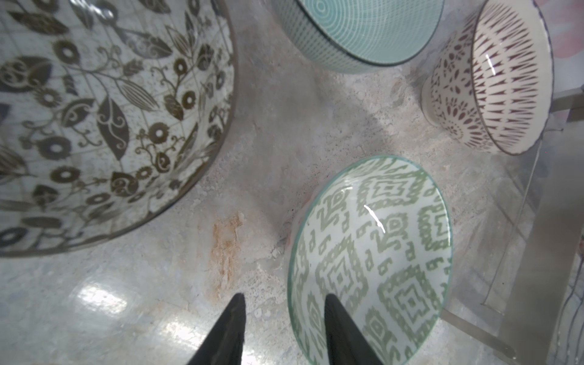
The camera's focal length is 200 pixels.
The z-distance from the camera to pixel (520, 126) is 17.9 cm.
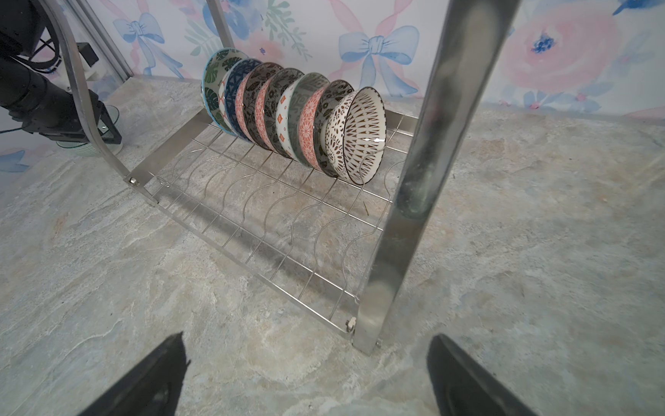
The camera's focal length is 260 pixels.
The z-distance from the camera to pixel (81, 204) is 40.4 cm.
